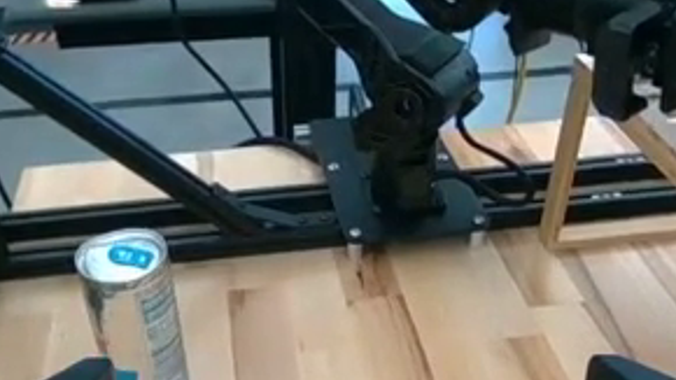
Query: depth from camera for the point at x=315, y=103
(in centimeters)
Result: 106.4
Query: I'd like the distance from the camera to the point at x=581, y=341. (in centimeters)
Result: 55.6
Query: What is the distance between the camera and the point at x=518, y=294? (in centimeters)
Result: 59.8
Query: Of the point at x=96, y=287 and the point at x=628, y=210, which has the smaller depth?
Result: point at x=96, y=287
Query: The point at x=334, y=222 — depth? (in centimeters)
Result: 64.6
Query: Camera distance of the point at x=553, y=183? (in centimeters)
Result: 62.5
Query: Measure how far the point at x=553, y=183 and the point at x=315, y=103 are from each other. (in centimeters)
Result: 49.8
